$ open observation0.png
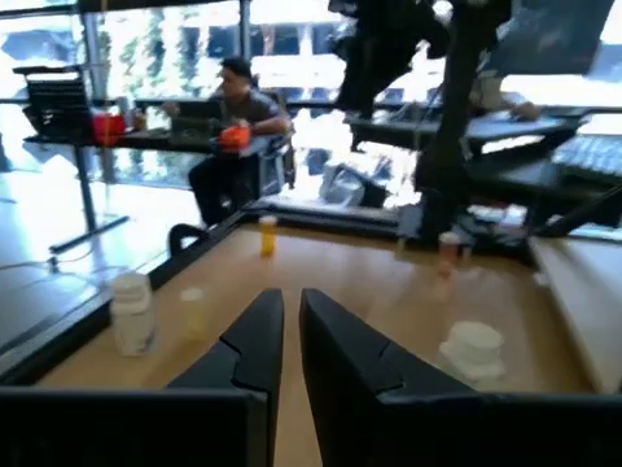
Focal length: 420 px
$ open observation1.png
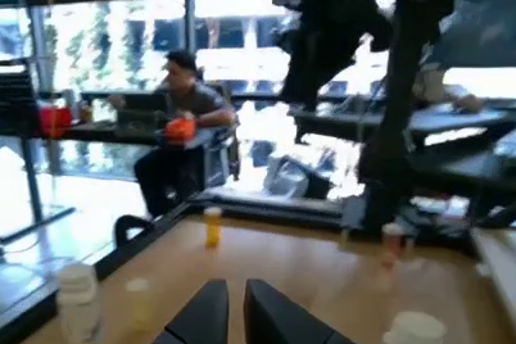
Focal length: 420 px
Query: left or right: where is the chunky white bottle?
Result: Left
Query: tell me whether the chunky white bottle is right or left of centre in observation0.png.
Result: Left
